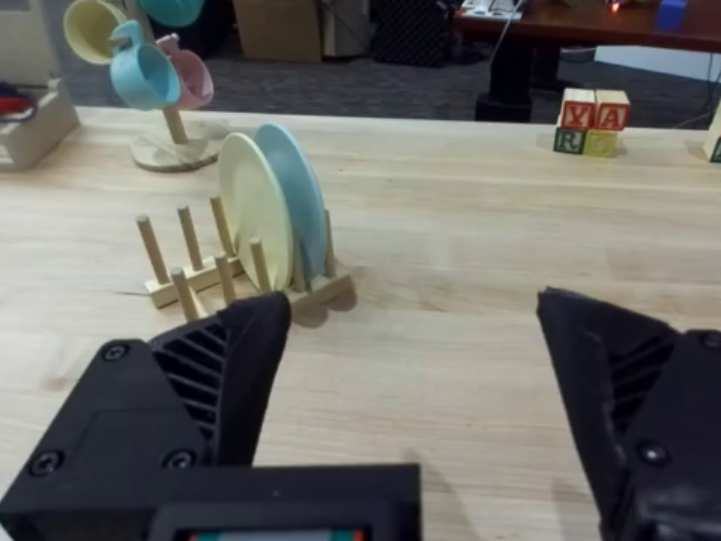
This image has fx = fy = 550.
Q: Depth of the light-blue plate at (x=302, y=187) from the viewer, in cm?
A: 35.1cm.
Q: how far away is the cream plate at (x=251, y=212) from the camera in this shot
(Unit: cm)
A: 38.7cm.
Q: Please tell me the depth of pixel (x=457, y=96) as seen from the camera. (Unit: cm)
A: 269.0cm.
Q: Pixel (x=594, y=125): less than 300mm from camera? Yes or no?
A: No.
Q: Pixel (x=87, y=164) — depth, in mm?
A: 591mm.
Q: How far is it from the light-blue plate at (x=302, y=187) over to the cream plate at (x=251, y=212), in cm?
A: 5.4cm.
